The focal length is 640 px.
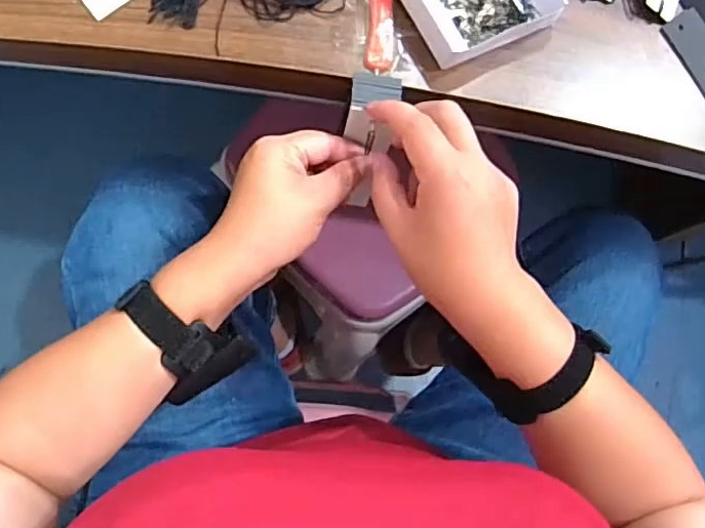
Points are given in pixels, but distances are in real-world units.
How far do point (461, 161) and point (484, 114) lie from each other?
9.0 centimetres

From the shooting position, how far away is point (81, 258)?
0.514 metres

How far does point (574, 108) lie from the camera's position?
0.422 metres

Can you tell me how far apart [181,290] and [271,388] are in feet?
0.723

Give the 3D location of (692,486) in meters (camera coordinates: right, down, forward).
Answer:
(0.236, 0.149, 0.362)

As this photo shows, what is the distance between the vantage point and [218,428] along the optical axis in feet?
1.645

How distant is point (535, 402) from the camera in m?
0.369

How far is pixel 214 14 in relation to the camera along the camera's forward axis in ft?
1.303

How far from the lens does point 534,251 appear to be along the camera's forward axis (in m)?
0.603

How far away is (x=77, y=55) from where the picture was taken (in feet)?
1.275

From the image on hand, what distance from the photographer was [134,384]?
36.0 centimetres

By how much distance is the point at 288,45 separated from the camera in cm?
40.2

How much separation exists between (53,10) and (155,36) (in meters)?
0.081

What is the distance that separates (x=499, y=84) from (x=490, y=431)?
0.297 meters

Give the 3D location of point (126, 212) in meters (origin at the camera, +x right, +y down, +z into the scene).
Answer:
(-0.185, -0.041, 0.497)

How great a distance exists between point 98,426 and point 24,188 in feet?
3.017

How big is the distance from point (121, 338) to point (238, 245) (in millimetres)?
90

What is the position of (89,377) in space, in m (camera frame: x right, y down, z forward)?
(-0.150, 0.069, 0.344)
